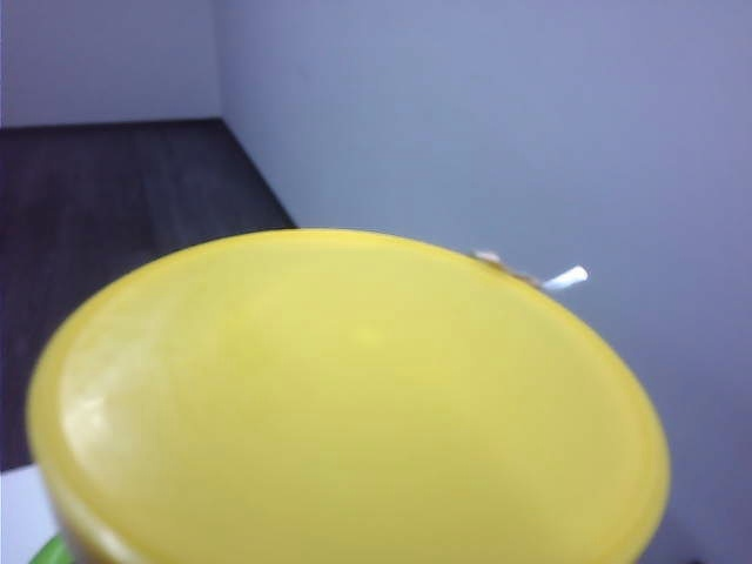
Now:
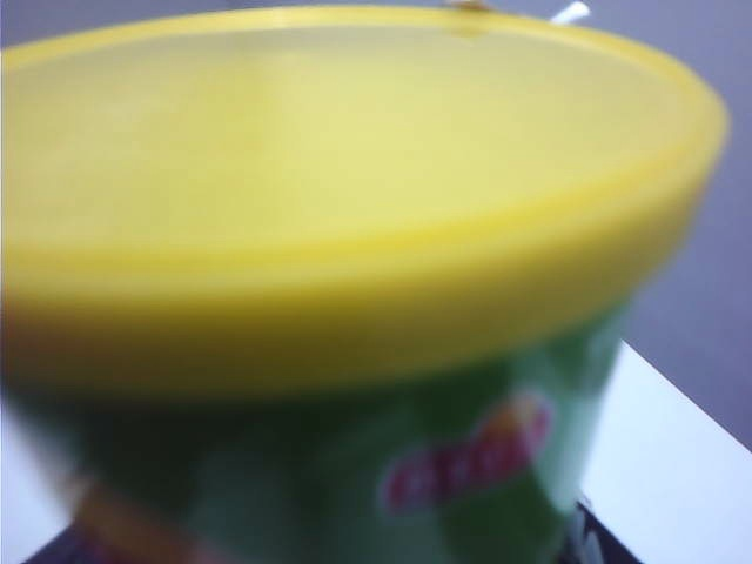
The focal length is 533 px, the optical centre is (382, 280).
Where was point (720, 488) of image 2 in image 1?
out of view
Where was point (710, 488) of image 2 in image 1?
out of view
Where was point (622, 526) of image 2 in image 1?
out of view
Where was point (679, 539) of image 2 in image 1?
out of view
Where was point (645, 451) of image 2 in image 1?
out of view
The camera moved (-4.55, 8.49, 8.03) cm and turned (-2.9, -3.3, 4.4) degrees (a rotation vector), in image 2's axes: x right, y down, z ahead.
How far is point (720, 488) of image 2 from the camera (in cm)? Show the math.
Same point in image 1: out of view, so can't triangulate
Estimated depth: about 25.1 cm
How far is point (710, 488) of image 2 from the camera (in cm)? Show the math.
Same point in image 1: out of view, so can't triangulate
Estimated depth: about 25.1 cm
